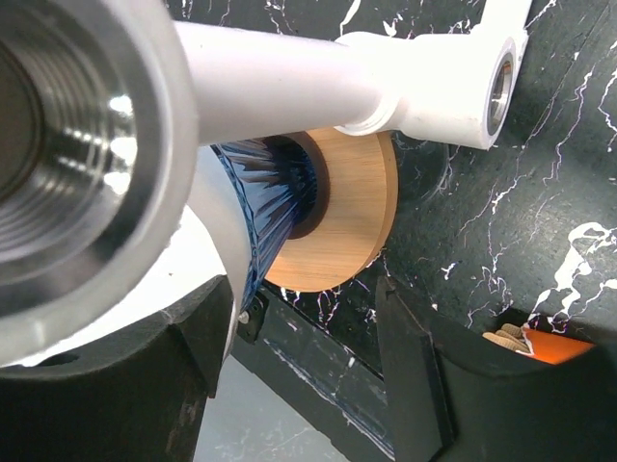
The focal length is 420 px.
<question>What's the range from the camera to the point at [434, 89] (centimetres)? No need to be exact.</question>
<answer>14 centimetres.</answer>
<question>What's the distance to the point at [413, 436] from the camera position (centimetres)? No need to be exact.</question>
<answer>9 centimetres.</answer>
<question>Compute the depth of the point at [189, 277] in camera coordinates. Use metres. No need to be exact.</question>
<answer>0.15 metres.</answer>
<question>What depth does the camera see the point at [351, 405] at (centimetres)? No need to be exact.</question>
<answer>43 centimetres.</answer>
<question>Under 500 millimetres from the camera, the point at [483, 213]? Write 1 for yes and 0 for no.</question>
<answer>1</answer>
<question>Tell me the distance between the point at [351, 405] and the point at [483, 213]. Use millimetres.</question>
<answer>248 millimetres.</answer>
